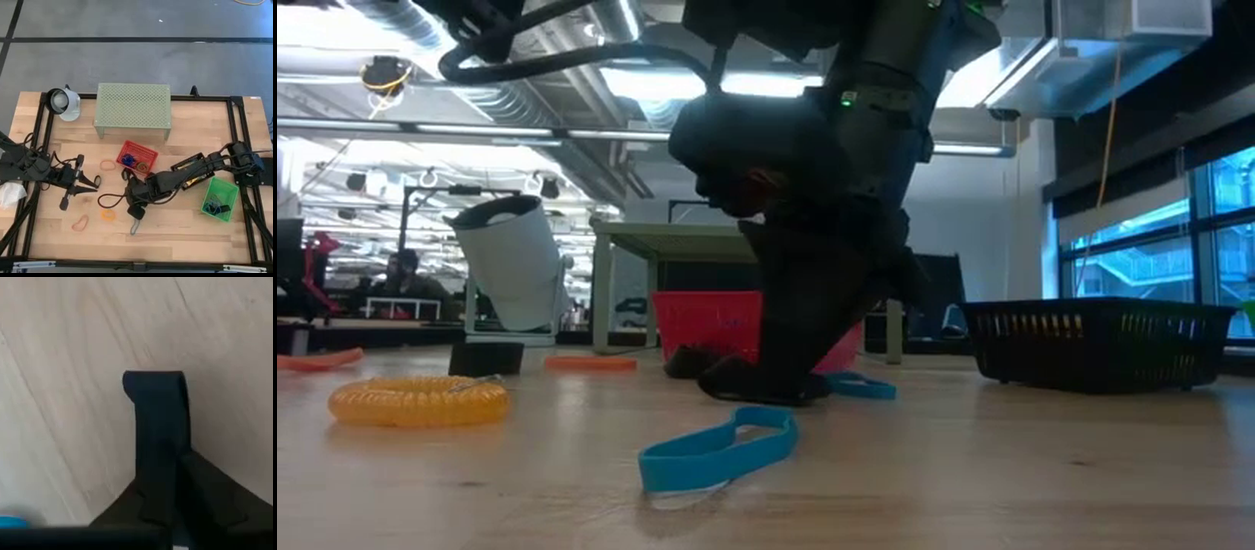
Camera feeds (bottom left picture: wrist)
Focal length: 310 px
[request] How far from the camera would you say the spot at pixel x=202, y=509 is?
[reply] 0.075 meters
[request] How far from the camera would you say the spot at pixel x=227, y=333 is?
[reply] 0.092 meters
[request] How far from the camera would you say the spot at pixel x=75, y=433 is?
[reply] 0.106 meters
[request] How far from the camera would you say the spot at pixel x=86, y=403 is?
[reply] 0.104 meters
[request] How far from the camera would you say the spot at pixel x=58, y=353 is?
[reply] 0.104 meters
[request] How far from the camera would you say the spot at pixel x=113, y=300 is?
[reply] 0.098 meters
